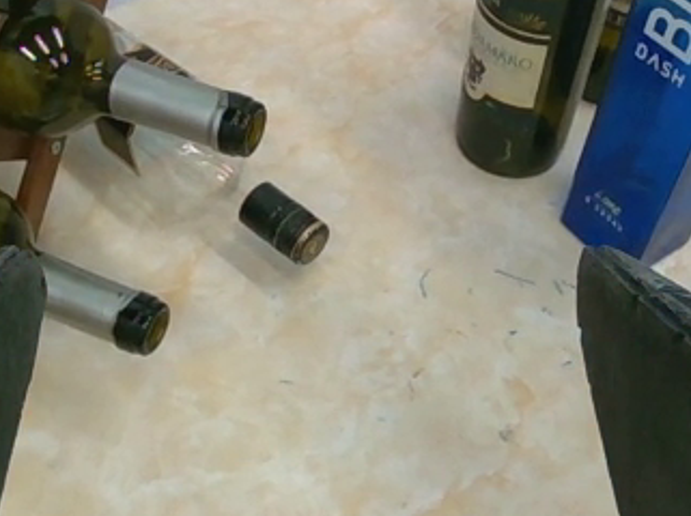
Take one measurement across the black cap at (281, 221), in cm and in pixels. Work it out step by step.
True span ≈ 5.4 cm
Opposite edges: (247, 195), (320, 252)
Span in pixels = √((320 - 247)² + (252 - 195)²) = 93 px
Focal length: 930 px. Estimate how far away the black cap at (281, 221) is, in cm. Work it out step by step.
Depth = focal length · true span / span in pixels = 930 · 5.4 / 93 = 54.0 cm
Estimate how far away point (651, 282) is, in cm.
12.3
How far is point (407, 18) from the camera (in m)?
0.73
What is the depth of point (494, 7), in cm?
52.8
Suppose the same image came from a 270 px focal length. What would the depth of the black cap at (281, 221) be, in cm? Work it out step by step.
Depth = focal length · true span / span in pixels = 270 · 5.4 / 93 = 15.7 cm
